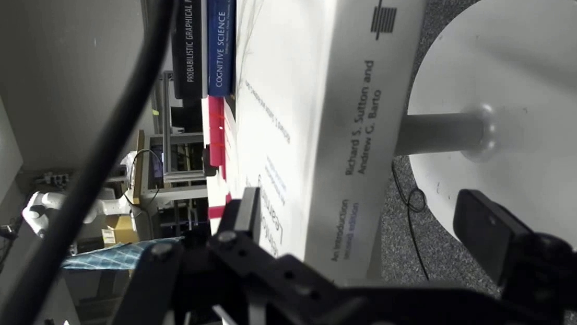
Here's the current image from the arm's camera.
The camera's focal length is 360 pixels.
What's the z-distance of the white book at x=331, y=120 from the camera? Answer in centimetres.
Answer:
~13.5 cm.
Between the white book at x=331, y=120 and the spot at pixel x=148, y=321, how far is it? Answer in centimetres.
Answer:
~8.9 cm.
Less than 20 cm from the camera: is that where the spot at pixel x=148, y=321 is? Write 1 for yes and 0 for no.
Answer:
1
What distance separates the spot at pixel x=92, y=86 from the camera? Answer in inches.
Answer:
~167.9 in.
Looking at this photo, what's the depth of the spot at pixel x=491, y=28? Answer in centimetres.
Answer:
~93.2 cm.
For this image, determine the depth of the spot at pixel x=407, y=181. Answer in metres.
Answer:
~1.337 m.
